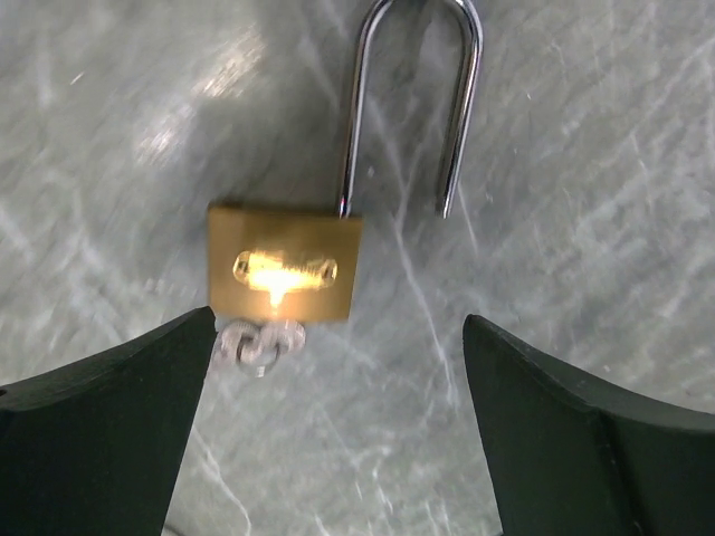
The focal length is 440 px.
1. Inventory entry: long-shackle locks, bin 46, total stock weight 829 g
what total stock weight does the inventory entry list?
The entry lists a total stock weight of 829 g.
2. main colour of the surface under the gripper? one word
Gray
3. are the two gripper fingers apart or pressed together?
The gripper fingers are apart.
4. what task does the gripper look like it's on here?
It seems to be lining up to pick up an unlocked padlock.
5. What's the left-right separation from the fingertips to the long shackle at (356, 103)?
Right 0.5 cm
